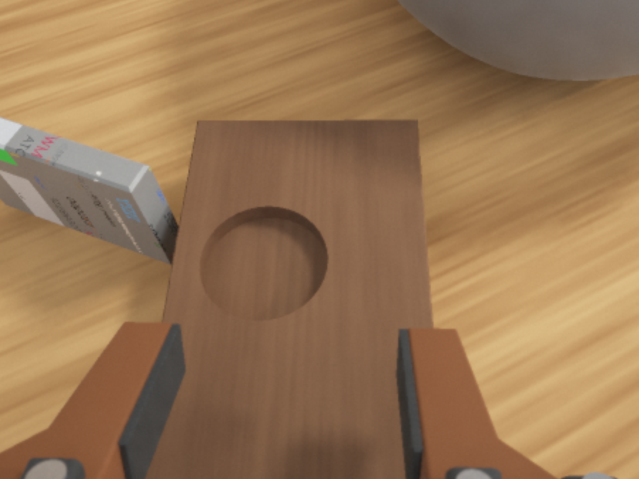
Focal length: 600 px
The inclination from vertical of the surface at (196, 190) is 90 degrees.
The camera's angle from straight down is 30 degrees.
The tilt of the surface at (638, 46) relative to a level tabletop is 70 degrees.
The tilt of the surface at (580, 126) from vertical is 90 degrees.
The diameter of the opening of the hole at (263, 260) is 3 centimetres.
